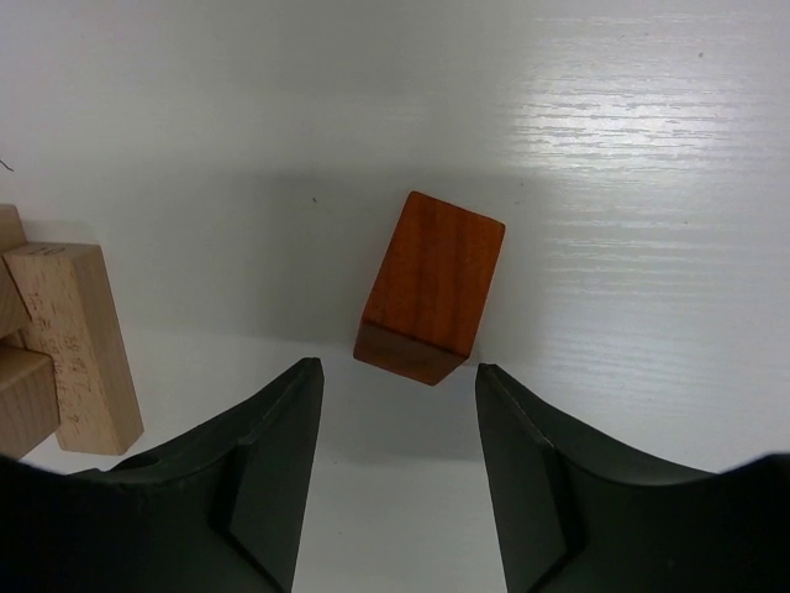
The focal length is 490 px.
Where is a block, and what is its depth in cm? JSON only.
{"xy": [424, 309], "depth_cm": 12.9}
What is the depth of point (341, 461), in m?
0.178
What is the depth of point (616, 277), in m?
0.141
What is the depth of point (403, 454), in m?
0.173
